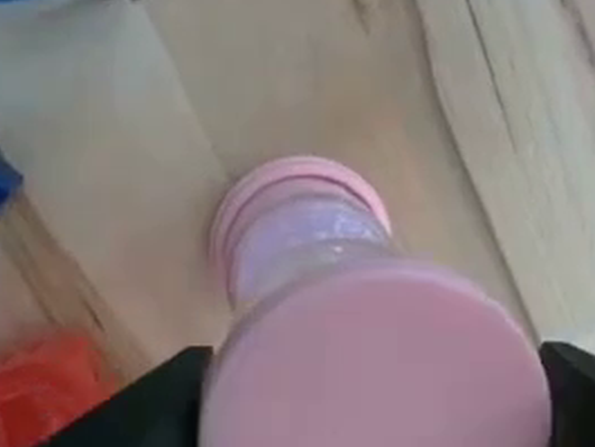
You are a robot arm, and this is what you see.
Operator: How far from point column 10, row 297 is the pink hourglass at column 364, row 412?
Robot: I get 12.1 cm.
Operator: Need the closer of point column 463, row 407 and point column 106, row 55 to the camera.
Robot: Point column 463, row 407 is closer.
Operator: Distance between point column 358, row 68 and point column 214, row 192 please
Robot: About 4.5 cm, straight-line.
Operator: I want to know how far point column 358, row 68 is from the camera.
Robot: Around 17.6 cm.
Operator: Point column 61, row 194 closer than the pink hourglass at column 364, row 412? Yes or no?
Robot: no
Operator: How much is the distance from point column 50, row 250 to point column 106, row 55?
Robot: About 4.8 cm, straight-line.
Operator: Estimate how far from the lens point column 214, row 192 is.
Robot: Somewhere near 17.9 cm.
